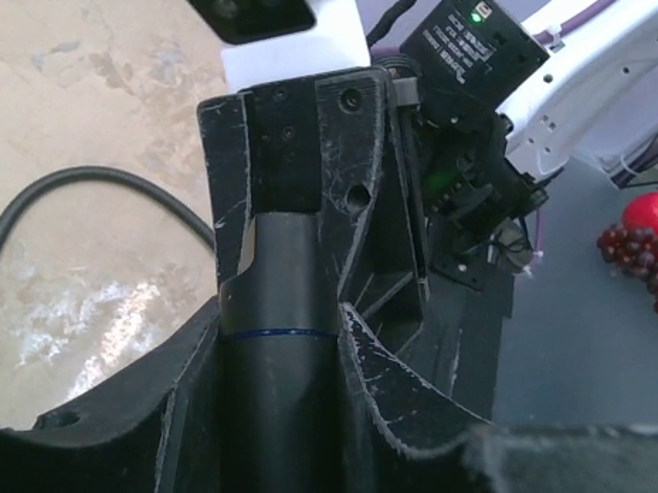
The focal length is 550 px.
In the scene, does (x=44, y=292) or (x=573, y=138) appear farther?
(x=573, y=138)

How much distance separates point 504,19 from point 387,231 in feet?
0.379

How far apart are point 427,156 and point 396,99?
0.121 metres

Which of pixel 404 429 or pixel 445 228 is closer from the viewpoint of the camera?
pixel 404 429

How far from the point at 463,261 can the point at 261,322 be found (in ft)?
1.927

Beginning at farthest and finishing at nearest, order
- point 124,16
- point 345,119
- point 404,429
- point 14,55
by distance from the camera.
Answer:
point 124,16, point 14,55, point 345,119, point 404,429

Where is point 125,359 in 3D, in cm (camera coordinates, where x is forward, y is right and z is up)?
(47.2, -17.4, -9.6)

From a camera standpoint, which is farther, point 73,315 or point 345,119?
point 73,315

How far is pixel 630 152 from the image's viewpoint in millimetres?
886

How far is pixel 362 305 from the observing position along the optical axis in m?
0.192

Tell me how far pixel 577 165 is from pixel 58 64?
0.759 metres

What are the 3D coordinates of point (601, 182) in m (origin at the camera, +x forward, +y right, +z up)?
(0.885, 0.435, 0.103)

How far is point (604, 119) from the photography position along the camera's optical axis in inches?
33.91

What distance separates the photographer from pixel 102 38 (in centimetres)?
64.7

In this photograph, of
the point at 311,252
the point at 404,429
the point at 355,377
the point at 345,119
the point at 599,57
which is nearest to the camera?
the point at 404,429

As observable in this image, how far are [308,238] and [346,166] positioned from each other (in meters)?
0.069

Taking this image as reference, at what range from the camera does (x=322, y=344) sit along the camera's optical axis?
11.1cm

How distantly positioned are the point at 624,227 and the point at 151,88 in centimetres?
65.6

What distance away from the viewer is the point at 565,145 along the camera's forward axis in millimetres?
532

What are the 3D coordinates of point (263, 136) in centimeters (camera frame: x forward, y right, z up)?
(20.5, -2.5, 4.1)

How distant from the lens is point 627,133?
87.1 cm

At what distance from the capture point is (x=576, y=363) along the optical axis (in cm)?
66.1

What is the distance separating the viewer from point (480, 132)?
0.288m
